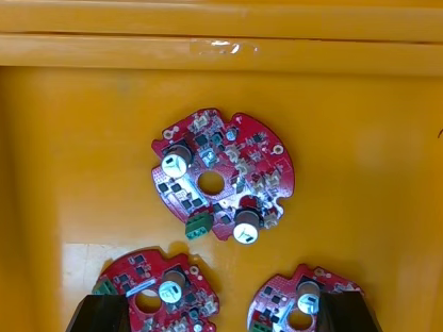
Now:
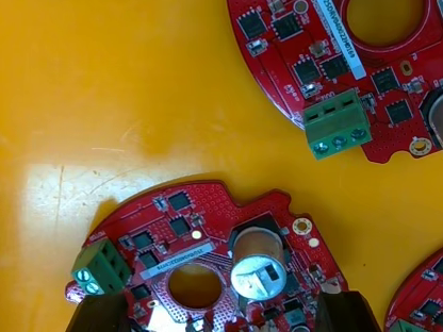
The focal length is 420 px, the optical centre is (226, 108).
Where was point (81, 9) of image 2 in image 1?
[97, 182]
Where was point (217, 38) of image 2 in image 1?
[150, 192]
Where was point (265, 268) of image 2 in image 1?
[172, 287]
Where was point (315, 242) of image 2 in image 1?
[200, 277]
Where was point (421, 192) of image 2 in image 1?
[249, 253]
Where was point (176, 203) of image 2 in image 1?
[138, 260]
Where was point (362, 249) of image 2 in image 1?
[228, 282]
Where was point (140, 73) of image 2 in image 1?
[120, 205]
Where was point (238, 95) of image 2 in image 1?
[161, 213]
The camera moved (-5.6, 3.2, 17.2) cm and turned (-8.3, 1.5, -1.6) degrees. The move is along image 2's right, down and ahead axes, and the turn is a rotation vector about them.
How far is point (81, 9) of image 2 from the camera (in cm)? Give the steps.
In image 1: (97, 182)
Lens distortion: small
With the camera's turn undone = (97, 182) rotated by (8.3, -1.5, 1.6) degrees = (86, 117)
Disparity in y = 117 - 9 = 108 px
Pixels from centre = 117 - 108 = 9 px
Depth = (focal length * move down - pixels from centre * move ahead) / disparity = (420 * 3.2 - 9 * 17.2) / 108 = (1344 - 154.8) / 108 = 1189.2 / 108 = 11.0 cm
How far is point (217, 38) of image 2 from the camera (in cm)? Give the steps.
In image 1: (150, 192)
Lens distortion: small
With the camera's turn undone = (150, 192) rotated by (8.3, -1.5, 1.6) degrees = (139, 128)
Disparity in y = 128 - 38 = 90 px
Pixels from centre = 128 - 108 = 20 px
Depth = (focal length * move down - pixels from centre * move ahead) / disparity = (420 * 3.2 - 20 * 17.2) / 90 = (1344 - 344) / 90 = 1000 / 90 = 11.1 cm
